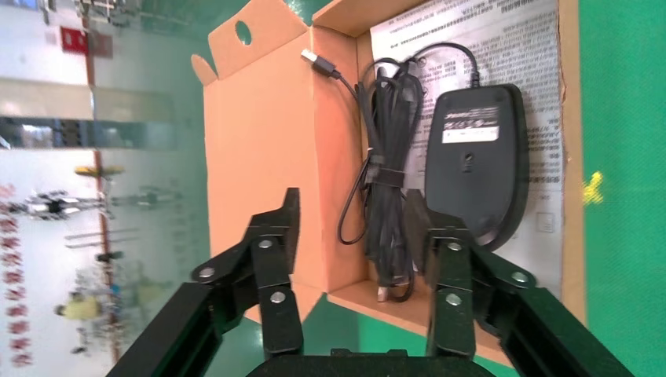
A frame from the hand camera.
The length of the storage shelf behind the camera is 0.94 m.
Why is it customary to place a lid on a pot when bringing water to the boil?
A lid retains heat and steam, so the water boils more quickly.
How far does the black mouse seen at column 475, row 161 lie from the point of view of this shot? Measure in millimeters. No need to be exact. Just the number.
188
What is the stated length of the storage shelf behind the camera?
The stated length of the storage shelf is 0.94 m.
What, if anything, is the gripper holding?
Nothing appears to be held.
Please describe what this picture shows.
An open cardboard box on a green surface contains an upside-down black computer mouse, a bundled black cable and a printed sheet, with the dark jaws of a gripper positioned in front of it.
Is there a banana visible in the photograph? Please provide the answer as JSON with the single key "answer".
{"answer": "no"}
